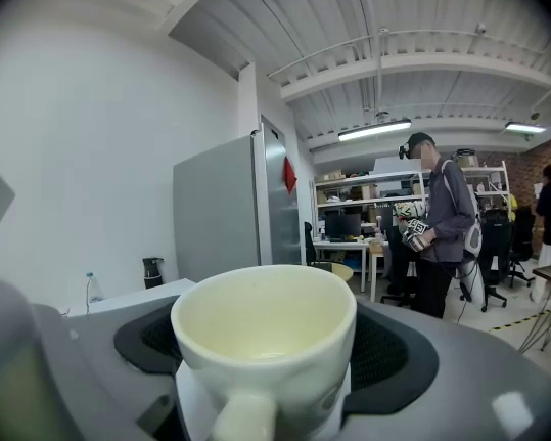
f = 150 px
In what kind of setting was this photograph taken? An indoor workshop or laboratory-style office
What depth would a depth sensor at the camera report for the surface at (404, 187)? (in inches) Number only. 99.9
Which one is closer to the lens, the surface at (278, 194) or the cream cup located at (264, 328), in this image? cream cup located at (264, 328)
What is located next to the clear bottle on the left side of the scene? A dark, upright container stands to the right of the clear bottle.
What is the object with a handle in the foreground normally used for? It is normally used for drinking beverages such as coffee or tea.
